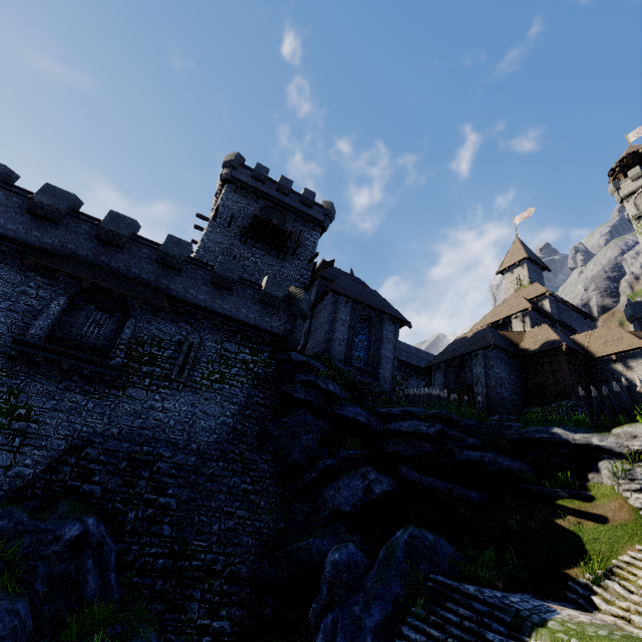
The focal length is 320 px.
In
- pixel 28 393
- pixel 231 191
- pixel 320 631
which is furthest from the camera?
pixel 231 191

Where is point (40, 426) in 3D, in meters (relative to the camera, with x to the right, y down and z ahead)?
(-11.70, 4.42, 13.40)

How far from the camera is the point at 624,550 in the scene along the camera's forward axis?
1081 cm

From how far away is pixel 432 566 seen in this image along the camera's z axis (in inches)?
427

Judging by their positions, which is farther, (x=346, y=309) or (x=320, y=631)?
(x=346, y=309)

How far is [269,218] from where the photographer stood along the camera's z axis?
3019cm

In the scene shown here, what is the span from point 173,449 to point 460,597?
12.5m

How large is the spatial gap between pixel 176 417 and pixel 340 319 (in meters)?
11.6

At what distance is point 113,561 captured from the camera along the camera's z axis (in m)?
11.7

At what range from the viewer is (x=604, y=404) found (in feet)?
69.8

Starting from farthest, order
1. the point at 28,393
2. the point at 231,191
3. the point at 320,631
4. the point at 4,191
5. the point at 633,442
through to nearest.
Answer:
the point at 231,191 → the point at 4,191 → the point at 28,393 → the point at 633,442 → the point at 320,631

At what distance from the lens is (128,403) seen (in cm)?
1507

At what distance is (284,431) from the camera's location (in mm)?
17078

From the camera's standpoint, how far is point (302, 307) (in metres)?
20.4

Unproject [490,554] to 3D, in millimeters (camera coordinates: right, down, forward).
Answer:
(5895, 8134, 11195)

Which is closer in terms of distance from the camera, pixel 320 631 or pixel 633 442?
pixel 320 631

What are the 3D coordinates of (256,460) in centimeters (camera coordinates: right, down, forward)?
(-326, 704, 1616)

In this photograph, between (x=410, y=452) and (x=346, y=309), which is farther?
(x=346, y=309)

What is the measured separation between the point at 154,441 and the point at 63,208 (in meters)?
12.5

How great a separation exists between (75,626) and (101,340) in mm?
10921

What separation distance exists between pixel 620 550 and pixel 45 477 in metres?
21.3

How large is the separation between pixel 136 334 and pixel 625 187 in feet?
214

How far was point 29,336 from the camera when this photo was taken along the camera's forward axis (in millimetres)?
14195
